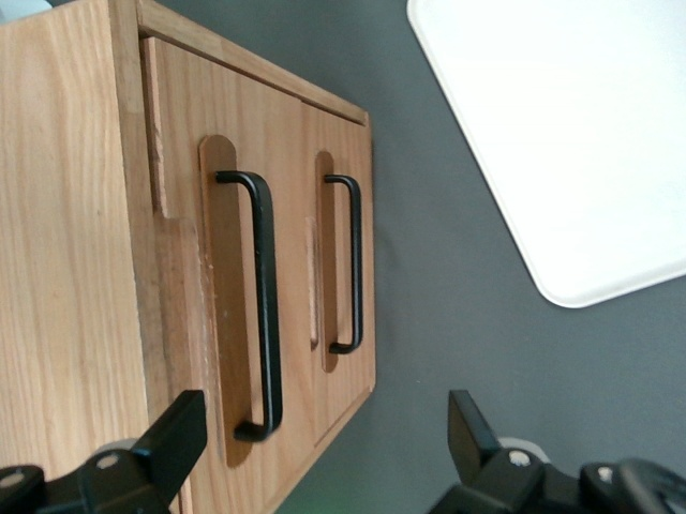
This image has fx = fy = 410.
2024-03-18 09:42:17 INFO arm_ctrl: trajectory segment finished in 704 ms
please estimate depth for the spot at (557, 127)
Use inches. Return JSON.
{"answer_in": 16.2}
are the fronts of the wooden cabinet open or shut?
they look shut.
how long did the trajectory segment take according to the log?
it took 704 ms.
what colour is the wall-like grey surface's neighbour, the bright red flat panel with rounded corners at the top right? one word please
white
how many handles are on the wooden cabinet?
two handles
